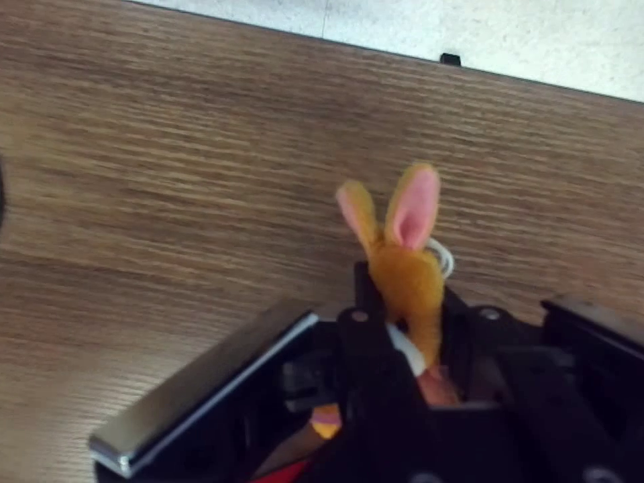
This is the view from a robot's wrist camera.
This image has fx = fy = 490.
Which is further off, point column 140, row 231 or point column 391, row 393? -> Point column 140, row 231.
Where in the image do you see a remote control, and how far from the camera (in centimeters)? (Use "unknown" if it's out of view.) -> unknown
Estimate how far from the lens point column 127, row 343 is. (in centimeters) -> About 22.9 cm.
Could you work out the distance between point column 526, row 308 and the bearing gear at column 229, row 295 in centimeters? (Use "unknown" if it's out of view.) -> unknown
